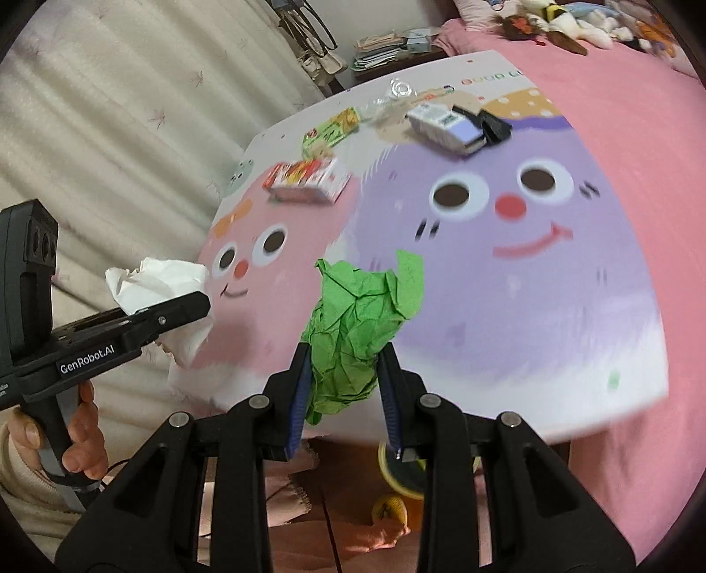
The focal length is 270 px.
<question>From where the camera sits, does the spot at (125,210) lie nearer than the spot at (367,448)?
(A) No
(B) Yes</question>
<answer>(B) Yes</answer>
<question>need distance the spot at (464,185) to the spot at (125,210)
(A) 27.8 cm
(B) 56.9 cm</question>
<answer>(B) 56.9 cm</answer>
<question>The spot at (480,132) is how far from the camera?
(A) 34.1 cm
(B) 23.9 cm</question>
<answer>(B) 23.9 cm</answer>
